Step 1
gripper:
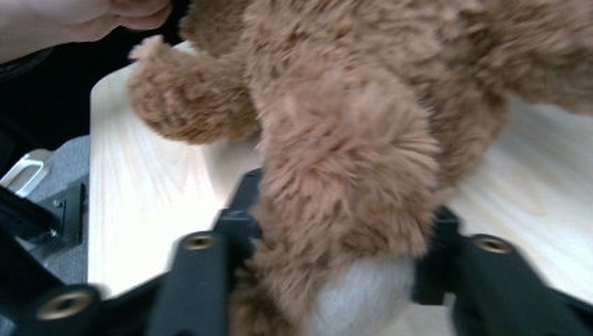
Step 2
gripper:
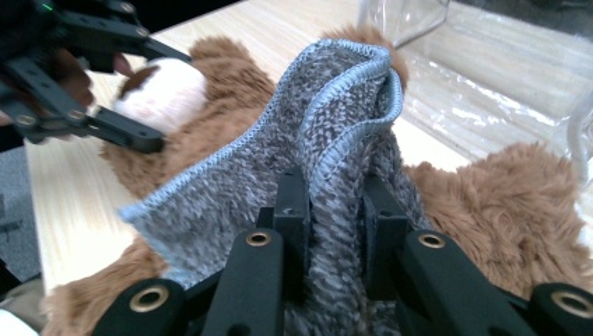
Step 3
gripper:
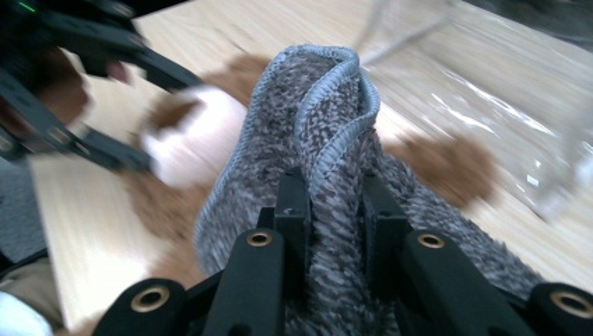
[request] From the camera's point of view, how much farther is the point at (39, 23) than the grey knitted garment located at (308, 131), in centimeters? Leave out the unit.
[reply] 6.8
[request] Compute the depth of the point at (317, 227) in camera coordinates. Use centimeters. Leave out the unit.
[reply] 8.1
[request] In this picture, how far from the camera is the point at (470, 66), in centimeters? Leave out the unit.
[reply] 36.1
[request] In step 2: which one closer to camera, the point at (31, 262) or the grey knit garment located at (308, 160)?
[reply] grey knit garment located at (308, 160)
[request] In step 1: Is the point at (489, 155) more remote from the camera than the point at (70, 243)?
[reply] no
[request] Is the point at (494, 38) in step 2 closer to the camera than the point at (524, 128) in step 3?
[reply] no
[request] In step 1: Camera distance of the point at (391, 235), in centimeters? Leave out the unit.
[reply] 7.1
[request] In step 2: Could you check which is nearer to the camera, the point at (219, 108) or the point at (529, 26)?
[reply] point at (219, 108)
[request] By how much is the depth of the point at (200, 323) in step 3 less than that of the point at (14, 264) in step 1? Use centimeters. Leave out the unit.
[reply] 23.2
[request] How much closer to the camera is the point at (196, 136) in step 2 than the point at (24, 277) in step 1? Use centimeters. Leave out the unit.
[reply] 12.6
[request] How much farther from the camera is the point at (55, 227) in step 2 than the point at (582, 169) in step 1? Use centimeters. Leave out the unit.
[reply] 10.0
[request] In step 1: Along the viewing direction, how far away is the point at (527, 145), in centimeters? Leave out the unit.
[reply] 17.7
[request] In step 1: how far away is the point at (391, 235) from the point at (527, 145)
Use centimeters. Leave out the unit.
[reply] 15.8
